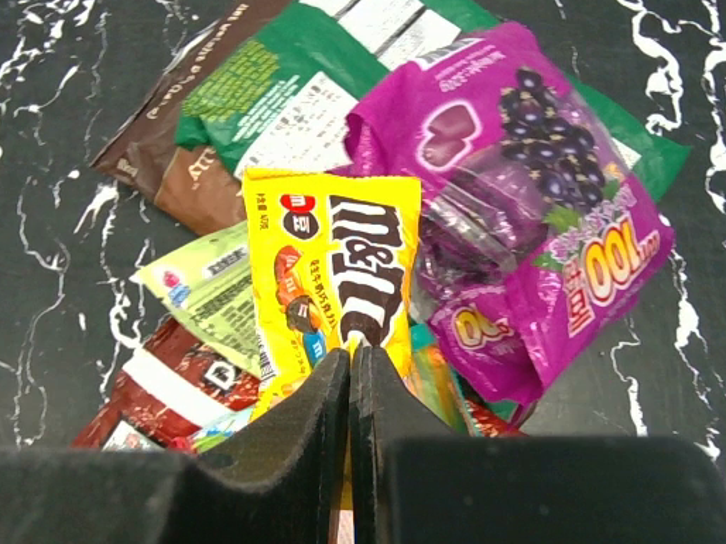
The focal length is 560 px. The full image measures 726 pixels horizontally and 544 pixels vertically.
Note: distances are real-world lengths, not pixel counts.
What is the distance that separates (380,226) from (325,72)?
0.15 metres

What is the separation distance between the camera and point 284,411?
9.5 centimetres

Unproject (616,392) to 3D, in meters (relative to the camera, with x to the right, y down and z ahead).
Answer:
(0.139, 0.066, 0.296)

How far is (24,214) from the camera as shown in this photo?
345mm

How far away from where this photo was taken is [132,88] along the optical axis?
1.208 feet

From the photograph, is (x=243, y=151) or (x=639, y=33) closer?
(x=243, y=151)

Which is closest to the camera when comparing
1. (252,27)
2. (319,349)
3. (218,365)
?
(319,349)

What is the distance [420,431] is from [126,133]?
0.30m

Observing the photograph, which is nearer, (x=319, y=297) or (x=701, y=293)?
(x=319, y=297)

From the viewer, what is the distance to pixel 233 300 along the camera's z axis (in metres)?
0.27

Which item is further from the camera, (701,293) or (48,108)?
(48,108)

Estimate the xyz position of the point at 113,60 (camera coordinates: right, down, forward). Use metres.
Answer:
(-0.164, -0.139, 0.375)

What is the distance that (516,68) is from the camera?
0.26 meters

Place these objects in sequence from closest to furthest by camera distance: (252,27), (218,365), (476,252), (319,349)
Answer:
(319,349)
(476,252)
(218,365)
(252,27)

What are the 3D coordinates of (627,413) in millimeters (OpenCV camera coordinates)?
(144, 77, 293)

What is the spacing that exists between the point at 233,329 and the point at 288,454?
0.19m

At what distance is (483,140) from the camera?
242mm

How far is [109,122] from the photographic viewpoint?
36.1cm

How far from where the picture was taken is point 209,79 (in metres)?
0.29

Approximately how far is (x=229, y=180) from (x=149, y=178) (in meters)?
0.05

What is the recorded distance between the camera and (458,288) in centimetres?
24.3

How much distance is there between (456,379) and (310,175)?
129mm

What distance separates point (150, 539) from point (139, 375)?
0.27 m
